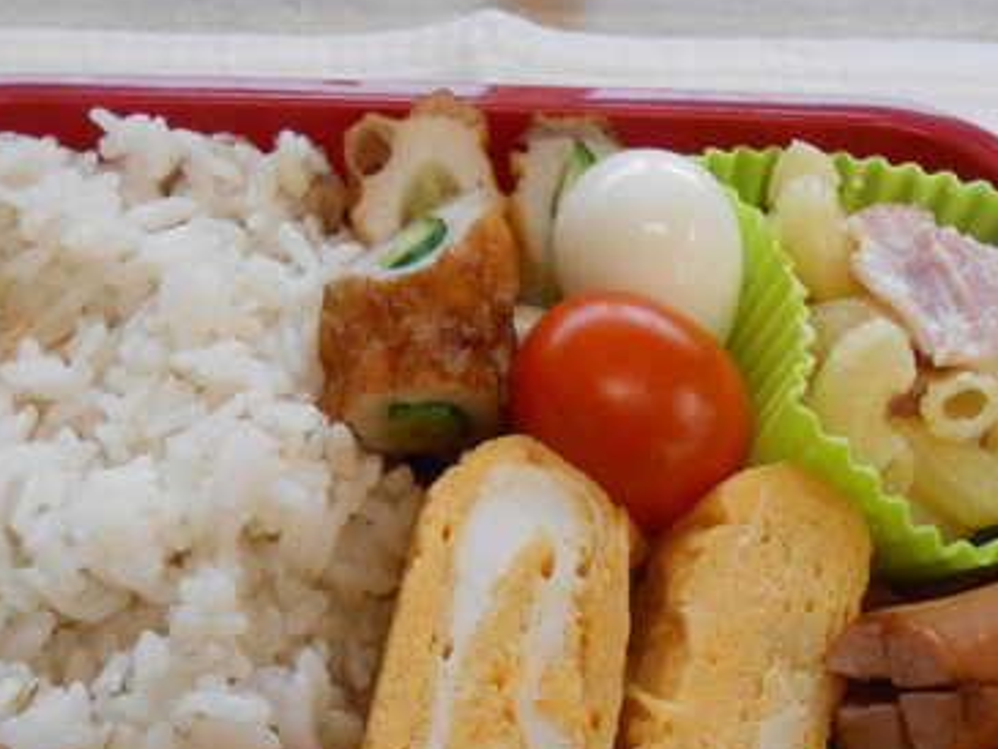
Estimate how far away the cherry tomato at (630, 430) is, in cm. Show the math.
Opposite edges: (540, 319), (734, 475)
True size ≈ 3.3 cm
Size in pixels = √((734 - 540)² + (475 - 319)²) = 249 px
Focal length ≈ 1310 px
Depth = focal length × true size / size in pixels = 1310 × 3.3 / 249 = 17.4 cm
